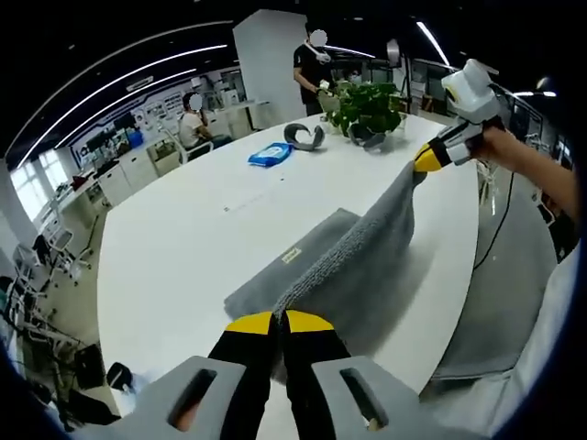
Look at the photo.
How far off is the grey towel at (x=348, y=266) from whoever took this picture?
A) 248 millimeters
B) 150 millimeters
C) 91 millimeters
B)
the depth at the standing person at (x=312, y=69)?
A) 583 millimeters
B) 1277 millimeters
B)
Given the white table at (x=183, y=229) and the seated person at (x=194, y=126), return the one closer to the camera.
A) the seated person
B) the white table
B)
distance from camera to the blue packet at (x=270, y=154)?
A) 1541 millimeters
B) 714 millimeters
B)
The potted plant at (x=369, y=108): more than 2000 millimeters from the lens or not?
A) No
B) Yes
A)
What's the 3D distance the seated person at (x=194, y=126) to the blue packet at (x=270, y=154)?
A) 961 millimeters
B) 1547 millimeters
B)
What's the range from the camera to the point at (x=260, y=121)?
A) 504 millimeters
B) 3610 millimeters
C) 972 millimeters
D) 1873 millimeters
B)
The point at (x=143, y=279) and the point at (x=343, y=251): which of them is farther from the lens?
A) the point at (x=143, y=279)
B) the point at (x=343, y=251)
A)
